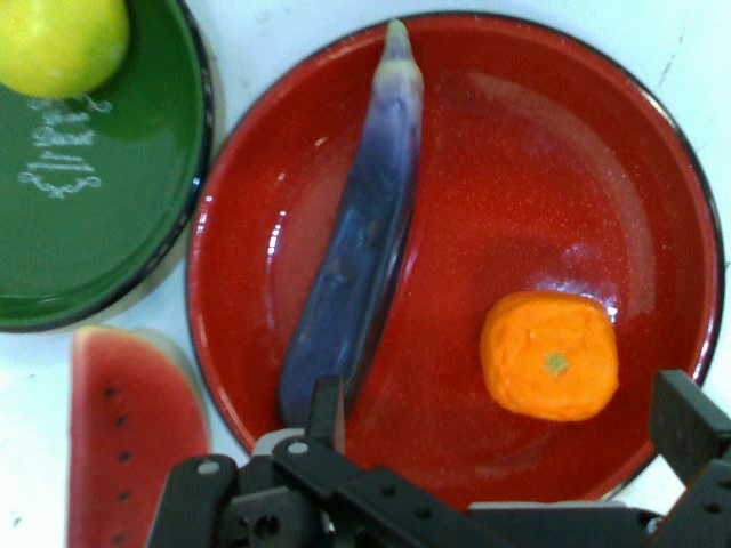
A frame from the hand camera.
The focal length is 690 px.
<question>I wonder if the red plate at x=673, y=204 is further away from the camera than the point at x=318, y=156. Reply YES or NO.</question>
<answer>NO</answer>
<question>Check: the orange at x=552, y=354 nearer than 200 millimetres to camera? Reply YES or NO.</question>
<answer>NO</answer>
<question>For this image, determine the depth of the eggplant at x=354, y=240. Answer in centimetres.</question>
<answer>31.9 centimetres</answer>
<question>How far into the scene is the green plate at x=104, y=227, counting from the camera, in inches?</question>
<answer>15.4 inches</answer>
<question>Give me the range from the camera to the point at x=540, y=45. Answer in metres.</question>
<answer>0.310 metres</answer>
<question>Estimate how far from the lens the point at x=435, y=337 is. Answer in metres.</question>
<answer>0.344 metres</answer>
